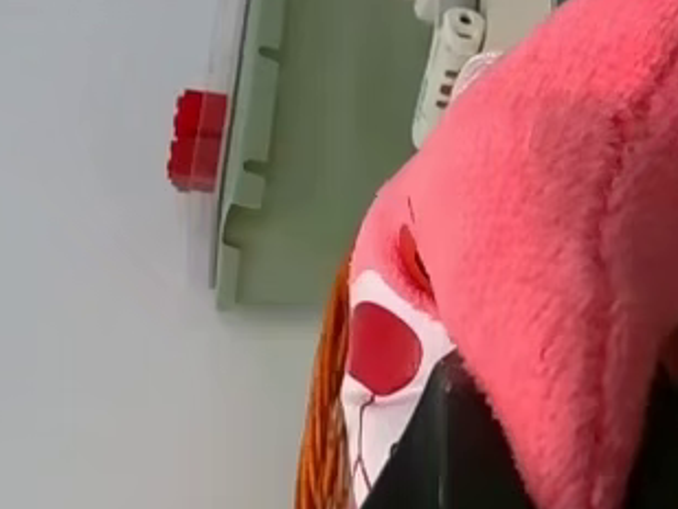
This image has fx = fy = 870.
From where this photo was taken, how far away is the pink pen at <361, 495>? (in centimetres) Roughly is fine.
pink pen not visible

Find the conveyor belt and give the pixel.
can't see any conveyor belt

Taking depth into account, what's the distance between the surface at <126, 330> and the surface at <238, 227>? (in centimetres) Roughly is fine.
14

